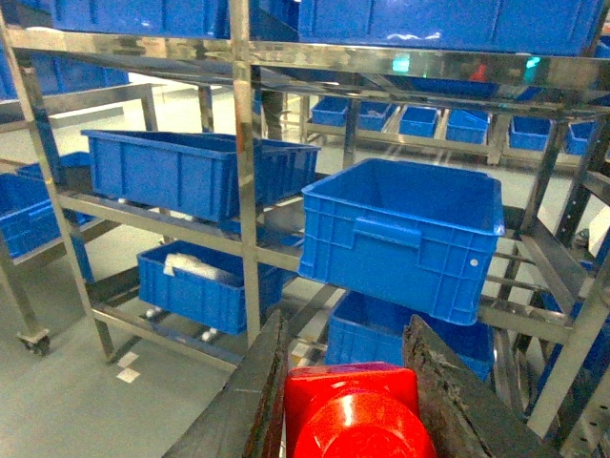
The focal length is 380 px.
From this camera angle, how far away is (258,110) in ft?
2.499

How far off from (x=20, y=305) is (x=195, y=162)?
36.73 inches

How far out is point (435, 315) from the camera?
2.049ft

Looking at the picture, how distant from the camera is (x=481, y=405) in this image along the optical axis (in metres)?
0.068

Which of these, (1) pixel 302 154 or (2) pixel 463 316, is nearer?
(2) pixel 463 316

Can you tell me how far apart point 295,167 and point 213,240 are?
1.693 feet

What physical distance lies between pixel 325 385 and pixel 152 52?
84.4 cm

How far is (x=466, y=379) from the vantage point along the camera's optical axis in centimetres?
7.3

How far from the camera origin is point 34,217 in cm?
134.5

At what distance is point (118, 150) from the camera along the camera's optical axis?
1.017 m

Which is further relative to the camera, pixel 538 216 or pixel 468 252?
pixel 538 216

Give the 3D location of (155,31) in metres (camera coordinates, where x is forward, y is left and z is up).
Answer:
(0.813, 0.330, 0.443)

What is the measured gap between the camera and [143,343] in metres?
1.518

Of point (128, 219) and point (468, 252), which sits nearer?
point (468, 252)

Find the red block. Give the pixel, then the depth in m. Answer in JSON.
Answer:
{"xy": [354, 414], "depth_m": 0.072}

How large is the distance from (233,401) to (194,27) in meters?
0.879

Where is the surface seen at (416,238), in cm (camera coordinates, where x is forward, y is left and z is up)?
(57.7, -15.9, 0.0)

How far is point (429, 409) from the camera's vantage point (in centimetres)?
8.0
